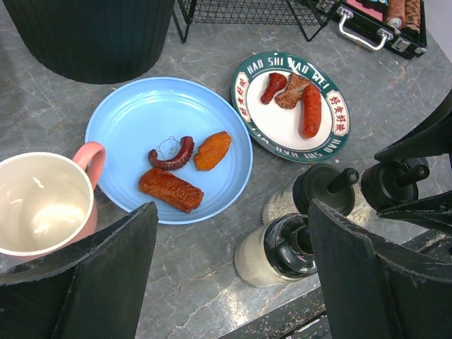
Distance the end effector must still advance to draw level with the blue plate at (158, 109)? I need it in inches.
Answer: Roughly 9.4 inches
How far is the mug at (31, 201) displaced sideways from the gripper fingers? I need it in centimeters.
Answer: Left: 18.8 centimeters
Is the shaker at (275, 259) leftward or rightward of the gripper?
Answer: Right
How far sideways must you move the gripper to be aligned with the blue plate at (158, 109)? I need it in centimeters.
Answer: Left: 10.1 centimeters
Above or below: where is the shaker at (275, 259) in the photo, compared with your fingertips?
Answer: Below
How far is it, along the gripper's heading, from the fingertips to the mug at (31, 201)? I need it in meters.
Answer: Roughly 0.076 meters
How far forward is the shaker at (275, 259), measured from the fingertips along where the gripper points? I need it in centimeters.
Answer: Roughly 3.2 centimeters
